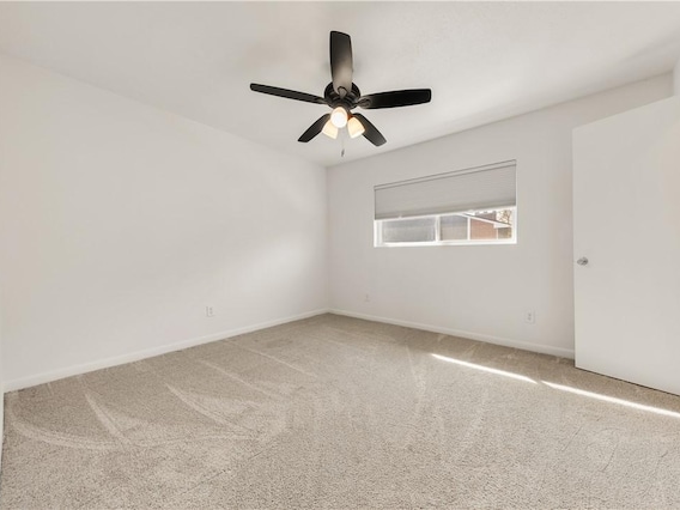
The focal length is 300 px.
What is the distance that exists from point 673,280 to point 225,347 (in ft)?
12.7

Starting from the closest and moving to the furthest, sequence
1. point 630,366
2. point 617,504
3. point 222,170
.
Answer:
point 617,504
point 630,366
point 222,170

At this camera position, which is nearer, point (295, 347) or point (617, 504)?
point (617, 504)

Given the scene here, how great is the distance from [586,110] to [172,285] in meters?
4.35

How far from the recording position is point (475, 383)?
2234 mm

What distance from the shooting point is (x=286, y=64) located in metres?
2.26

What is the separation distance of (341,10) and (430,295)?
2966 millimetres

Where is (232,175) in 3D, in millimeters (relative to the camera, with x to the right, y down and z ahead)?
(-1287, -969, 3707)

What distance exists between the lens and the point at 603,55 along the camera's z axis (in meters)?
2.03

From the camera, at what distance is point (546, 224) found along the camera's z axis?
2778 mm

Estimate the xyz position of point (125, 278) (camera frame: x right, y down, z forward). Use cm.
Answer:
(-200, 22, 292)

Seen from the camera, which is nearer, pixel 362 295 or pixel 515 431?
pixel 515 431

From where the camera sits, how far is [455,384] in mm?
2230

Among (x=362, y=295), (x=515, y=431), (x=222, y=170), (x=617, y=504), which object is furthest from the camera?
(x=362, y=295)

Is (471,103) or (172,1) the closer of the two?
(172,1)

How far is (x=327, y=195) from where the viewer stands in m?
4.90

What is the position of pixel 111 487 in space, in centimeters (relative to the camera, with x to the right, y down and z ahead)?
(-101, 104, 139)

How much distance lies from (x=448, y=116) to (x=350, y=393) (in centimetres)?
277

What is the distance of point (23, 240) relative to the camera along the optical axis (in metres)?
2.43

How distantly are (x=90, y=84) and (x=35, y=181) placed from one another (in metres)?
0.95

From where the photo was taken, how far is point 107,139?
2.82m

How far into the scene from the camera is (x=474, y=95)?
8.50 feet

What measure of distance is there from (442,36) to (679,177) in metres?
1.91
